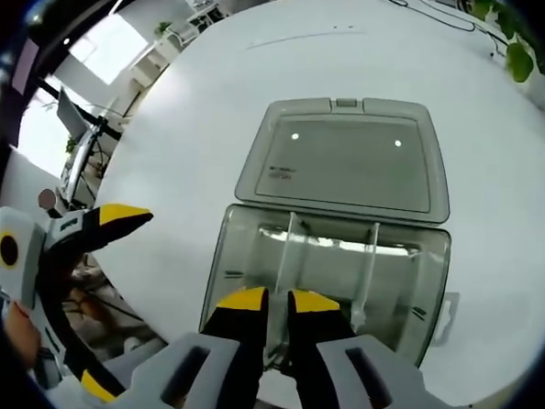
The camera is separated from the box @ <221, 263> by 14 centimetres.
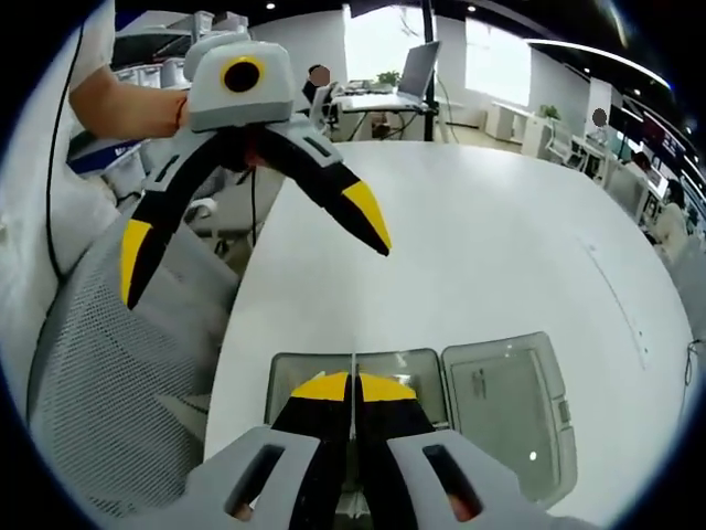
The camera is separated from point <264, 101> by 12 centimetres.
